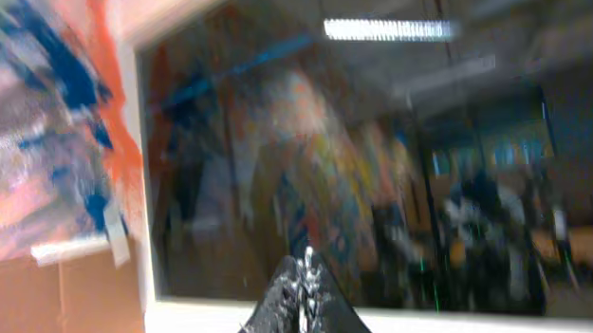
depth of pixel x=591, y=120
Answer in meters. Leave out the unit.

0.519

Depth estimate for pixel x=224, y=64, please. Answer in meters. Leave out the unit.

0.985

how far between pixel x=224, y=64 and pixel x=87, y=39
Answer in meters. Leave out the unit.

0.500

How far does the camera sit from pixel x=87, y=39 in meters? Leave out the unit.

1.043

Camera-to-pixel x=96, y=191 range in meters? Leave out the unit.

0.962

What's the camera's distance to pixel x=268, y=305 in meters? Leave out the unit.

0.062

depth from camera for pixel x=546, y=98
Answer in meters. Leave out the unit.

0.553

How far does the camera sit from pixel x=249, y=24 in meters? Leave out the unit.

0.946

